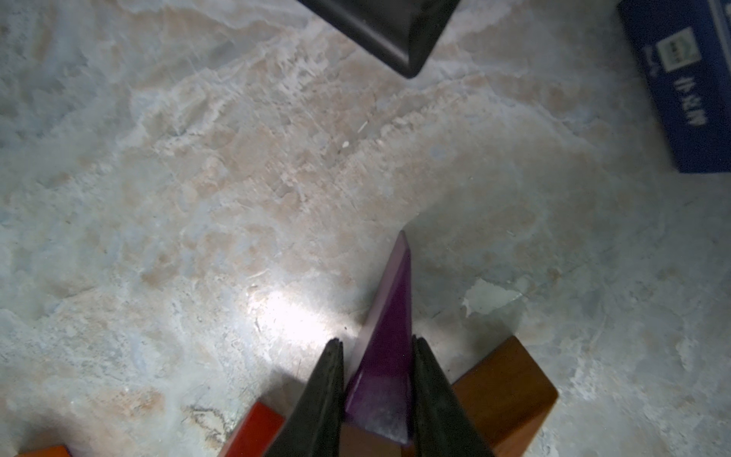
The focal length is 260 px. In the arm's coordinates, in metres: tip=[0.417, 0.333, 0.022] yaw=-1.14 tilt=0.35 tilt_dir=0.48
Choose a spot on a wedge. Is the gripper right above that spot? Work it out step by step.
Wedge: pixel (390, 317)
Where the gripper would land: (373, 372)
Error right in the image ≈ 0.005 m
Error up in the image ≈ 0.024 m
Image right, in the arm's axes = (cos(yaw), sin(yaw)) = (cos(-1.14), sin(-1.14)) = (0.418, -0.909)
Image up, in the arm's axes = (-sin(yaw), cos(yaw)) = (0.909, 0.418)
Move = error right × image right + error up × image up = 0.005 × (0.418, -0.909) + 0.024 × (0.909, 0.418) = (0.024, 0.005) m
Target = tip + move = (0.417, 0.333) + (0.024, 0.005) = (0.441, 0.338) m
Distance to move = √(0.024² + 0.005²) = 0.025 m
Lined up (within 0.02 m)? 0.025 ≥ 0.02, so no
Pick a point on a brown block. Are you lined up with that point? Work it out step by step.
Brown block: pixel (503, 387)
Where the gripper would land: (373, 372)
Error right in the image ≈ 0.047 m
Error up in the image ≈ -0.003 m
Image right, in the arm's axes = (cos(yaw), sin(yaw)) = (cos(-1.14), sin(-1.14)) = (0.418, -0.909)
Image up, in the arm's axes = (-sin(yaw), cos(yaw)) = (0.909, 0.418)
Move = error right × image right + error up × image up = 0.047 × (0.418, -0.909) + (-0.003) × (0.909, 0.418) = (0.017, -0.044) m
Target = tip + move = (0.417, 0.333) + (0.017, -0.044) = (0.434, 0.289) m
Distance to move = √(0.017² + (-0.044)²) = 0.047 m
Lined up (within 0.02 m)? 0.047 ≥ 0.02, so no
